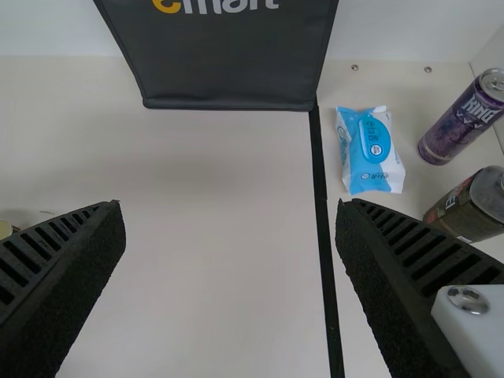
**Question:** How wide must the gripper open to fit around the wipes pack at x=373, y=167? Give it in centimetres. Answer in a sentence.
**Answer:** The wipes pack at x=373, y=167 is approximately 7.4 centimetres in width.

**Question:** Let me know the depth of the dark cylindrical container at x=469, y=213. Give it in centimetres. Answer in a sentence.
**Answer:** The dark cylindrical container at x=469, y=213 appears at a camera distance of 35.2 centimetres.

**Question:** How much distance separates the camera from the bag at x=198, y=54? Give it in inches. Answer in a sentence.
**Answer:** The distance between the lens and the bag at x=198, y=54 is 17.3 inches.

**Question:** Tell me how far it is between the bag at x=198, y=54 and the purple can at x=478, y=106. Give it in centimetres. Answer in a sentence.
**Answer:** Between the bag at x=198, y=54 and the purple can at x=478, y=106, the distance is 37.3 centimetres.

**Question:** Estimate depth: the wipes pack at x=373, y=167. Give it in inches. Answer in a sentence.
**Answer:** The z-distance from the camera to the wipes pack at x=373, y=167 is 17.3 inches.

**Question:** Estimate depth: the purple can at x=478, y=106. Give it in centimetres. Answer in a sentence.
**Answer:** The camera is separated from the purple can at x=478, y=106 by 37.9 centimetres.

